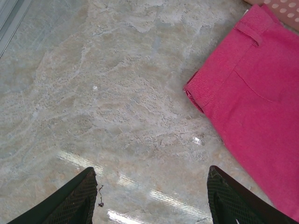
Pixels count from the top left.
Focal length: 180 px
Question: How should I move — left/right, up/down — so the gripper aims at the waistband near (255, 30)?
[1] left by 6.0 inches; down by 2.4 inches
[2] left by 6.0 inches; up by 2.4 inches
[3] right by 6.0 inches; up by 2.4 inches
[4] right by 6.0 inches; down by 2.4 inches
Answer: 3

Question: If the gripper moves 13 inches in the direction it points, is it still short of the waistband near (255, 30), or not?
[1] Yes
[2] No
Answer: 2

